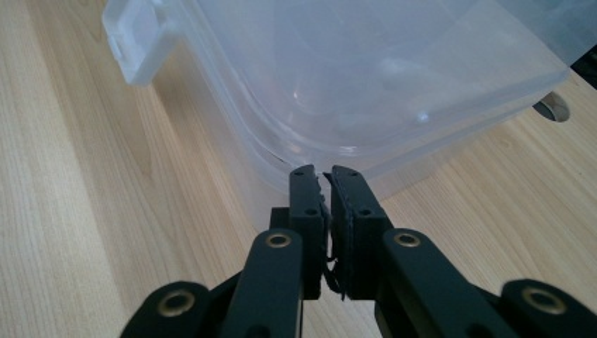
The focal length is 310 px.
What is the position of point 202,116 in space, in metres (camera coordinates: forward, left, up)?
(0.243, 0.076, 0.042)

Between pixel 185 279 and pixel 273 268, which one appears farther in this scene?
pixel 185 279

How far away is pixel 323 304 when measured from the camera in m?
0.19

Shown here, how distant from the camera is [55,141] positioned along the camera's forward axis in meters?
0.21

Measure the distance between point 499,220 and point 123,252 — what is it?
27.9 centimetres

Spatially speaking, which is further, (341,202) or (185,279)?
(185,279)

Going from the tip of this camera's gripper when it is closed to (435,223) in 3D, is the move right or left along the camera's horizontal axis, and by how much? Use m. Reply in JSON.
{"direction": "right", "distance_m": 0.098}

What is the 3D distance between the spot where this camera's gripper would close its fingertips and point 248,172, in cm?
12.4

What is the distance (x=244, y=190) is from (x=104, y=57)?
0.17 meters

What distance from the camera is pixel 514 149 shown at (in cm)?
29.0

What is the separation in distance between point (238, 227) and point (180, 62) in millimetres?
157

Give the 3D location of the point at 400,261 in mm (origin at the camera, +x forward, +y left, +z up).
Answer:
(62, -21, -19)

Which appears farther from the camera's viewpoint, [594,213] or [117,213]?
[594,213]

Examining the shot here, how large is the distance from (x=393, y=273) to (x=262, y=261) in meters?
0.03

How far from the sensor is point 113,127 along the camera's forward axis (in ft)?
0.74

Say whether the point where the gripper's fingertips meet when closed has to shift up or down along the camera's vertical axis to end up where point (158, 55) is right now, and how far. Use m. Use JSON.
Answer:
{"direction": "up", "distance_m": 0.072}

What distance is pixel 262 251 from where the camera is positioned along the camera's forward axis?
67mm

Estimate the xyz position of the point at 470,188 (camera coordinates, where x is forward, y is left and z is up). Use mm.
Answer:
(259, -147, -16)

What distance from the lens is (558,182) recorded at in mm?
280

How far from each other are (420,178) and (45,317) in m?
0.27

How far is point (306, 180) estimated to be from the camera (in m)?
0.10

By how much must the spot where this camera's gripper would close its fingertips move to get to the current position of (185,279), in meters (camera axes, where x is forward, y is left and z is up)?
(0.073, 0.077, -0.061)

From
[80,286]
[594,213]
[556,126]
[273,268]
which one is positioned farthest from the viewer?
[556,126]

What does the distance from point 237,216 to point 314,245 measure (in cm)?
13.9

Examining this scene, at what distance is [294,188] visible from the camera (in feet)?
0.31

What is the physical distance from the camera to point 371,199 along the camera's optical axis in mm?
86

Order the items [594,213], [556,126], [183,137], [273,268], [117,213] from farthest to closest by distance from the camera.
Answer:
[556,126] → [594,213] → [183,137] → [117,213] → [273,268]
